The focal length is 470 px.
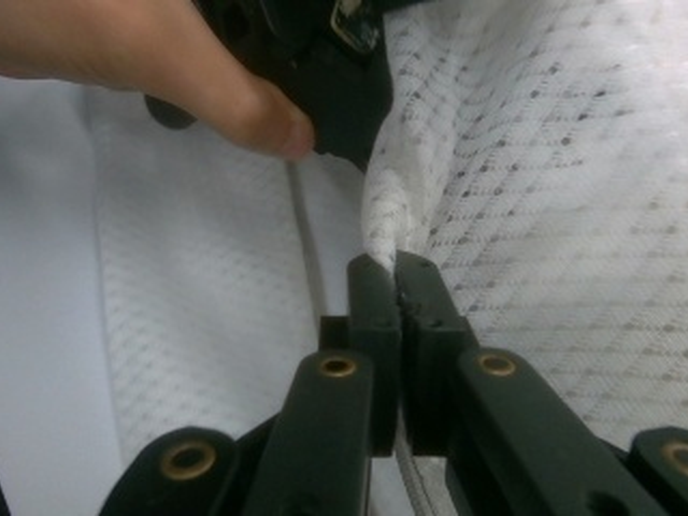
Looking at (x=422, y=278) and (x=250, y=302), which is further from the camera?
(x=250, y=302)

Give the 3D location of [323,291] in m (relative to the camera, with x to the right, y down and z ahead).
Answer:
(-0.009, 0.014, 0.201)

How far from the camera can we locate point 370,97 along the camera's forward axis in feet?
0.39

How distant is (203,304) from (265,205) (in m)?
0.05

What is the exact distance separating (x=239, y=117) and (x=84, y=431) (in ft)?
0.43

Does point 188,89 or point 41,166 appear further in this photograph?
point 41,166

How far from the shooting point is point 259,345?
0.19 metres

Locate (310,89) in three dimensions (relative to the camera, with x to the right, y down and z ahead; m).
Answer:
(-0.009, -0.047, 0.129)

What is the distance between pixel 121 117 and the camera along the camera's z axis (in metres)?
0.22

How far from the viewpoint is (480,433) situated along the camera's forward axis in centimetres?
6.2

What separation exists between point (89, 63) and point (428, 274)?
100 millimetres

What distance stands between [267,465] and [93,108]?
22.1 cm

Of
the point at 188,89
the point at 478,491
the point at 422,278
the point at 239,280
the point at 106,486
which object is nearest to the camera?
the point at 478,491

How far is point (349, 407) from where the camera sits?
0.204ft

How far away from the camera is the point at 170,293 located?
19.3 cm

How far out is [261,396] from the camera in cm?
18.1

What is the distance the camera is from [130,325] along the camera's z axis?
18.6 centimetres

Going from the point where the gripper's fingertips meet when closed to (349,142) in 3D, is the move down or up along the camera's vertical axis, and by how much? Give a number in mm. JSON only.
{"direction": "up", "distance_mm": 41}

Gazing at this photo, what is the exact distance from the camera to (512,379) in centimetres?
6.8

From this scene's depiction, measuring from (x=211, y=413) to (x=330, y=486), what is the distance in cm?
13.8

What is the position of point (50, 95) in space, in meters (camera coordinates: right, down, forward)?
(-0.139, -0.077, 0.219)

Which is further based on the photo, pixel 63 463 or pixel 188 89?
pixel 63 463

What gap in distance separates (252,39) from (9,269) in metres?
0.14

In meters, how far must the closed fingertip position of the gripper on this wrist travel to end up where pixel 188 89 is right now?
0.07

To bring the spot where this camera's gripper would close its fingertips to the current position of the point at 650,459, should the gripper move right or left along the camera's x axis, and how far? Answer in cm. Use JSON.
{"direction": "right", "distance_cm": 2.7}

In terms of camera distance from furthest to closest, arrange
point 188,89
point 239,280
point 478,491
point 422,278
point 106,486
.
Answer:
point 239,280 → point 106,486 → point 188,89 → point 422,278 → point 478,491

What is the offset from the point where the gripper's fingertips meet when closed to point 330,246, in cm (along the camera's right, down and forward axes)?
(-1.5, -1.2, 9.5)
